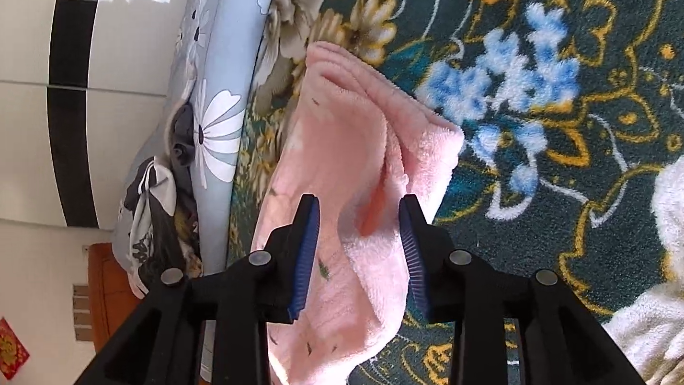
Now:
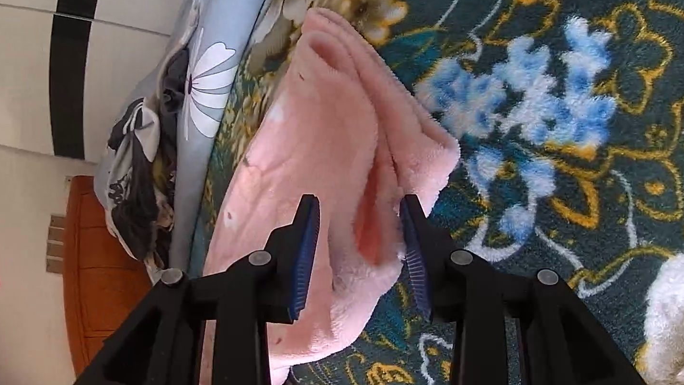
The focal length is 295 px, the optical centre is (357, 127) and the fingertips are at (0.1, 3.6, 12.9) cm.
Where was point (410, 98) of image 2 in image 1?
[413, 101]
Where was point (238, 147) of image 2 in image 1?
[259, 185]
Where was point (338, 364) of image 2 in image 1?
[394, 360]
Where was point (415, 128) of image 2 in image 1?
[422, 124]
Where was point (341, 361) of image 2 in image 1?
[396, 357]
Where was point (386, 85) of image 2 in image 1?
[391, 95]
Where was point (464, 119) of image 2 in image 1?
[462, 108]
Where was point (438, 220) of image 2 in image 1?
[458, 197]
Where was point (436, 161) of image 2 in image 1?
[445, 146]
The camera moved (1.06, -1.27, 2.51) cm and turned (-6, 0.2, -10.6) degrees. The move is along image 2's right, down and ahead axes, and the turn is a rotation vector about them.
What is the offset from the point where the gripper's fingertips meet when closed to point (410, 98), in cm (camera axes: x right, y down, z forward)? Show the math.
Same point in image 1: (413, 101)
Lens distortion: small
Corrected for the turn = (413, 101) rotated by (6, -0.2, 10.6) degrees = (419, 81)
Disparity in y = 81 − 98 = -17 px
Pixels from centre = 81 − 127 = -46 px
Depth = (focal length × move down − pixels from centre × move ahead) / disparity = (295 × (-1.27) − (-46) × 2.51) / (-17) = (-374.65 − (-115.46)) / (-17) = -259.19 / (-17) = 15.2 cm
Right of the camera = (x − centre x) × depth / focal length = (410 − 357) × 15.2 / 295 = 2.7 cm
Down from the camera = (y − centre y) × depth / focal length = (98 − 127) × 15.2 / 295 = -1.5 cm
Offset = (right, down, depth) − fingertips = (2.7, -1.5, 15.2) − (0.1, 3.6, 12.9) = (2.6, -5.1, 2.3) cm
Is that point where the fingertips would close? no
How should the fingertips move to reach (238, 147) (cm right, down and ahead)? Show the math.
Same point in image 1: (259, 185)
Lens distortion: too large to triangulate
Depth ≈ 34.8 cm
Right of the camera ≈ -14.9 cm
Down from the camera ≈ 2.5 cm
Offset = (right, down, depth) − fingertips = (-14.9, 2.5, 34.8) − (0.1, 3.6, 12.9) = (-15.0, -1.1, 21.9) cm
Is that point where the fingertips would close? no
